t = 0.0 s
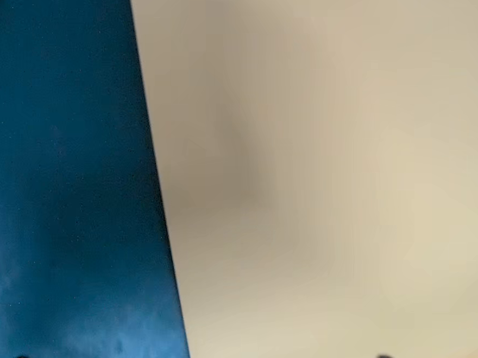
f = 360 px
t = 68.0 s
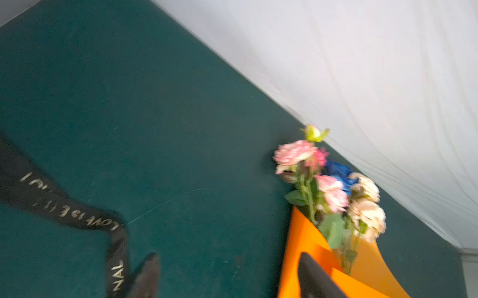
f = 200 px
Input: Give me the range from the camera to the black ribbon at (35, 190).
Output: 20.7 centimetres.
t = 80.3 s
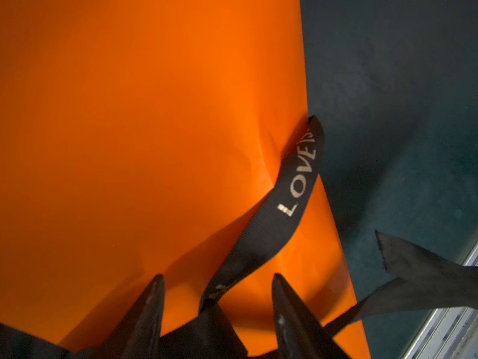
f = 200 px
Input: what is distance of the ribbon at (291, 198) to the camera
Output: 11.3 centimetres.
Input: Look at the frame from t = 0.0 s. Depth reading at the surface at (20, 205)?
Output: 11.2 centimetres.
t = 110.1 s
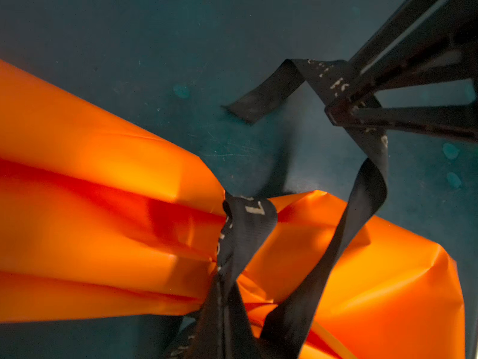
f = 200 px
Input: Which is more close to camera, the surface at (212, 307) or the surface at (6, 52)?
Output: The surface at (212, 307).
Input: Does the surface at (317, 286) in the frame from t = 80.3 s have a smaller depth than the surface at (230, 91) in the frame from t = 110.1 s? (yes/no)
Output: Yes.
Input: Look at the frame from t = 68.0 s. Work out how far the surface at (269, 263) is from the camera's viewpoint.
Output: 32.1 centimetres.
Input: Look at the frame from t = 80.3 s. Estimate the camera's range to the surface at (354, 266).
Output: 21.1 centimetres.
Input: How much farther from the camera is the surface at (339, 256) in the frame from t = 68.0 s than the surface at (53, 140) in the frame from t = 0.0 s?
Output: 24.3 centimetres.
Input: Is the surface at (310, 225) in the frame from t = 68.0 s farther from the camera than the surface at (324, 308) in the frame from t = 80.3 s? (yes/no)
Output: Yes.
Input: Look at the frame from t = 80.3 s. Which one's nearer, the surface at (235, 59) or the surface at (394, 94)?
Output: The surface at (235, 59).
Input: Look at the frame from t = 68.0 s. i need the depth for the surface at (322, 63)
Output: 33.1 centimetres.
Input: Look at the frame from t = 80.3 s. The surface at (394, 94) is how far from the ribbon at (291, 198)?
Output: 16.8 centimetres.
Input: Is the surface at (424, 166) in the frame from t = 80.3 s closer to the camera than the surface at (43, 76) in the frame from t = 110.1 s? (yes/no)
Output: No.
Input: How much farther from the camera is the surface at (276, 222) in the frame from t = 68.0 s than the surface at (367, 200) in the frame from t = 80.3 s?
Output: 14.4 centimetres.
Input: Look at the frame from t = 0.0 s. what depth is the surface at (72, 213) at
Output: 11.7 centimetres.
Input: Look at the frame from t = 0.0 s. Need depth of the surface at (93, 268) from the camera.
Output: 12.1 centimetres.
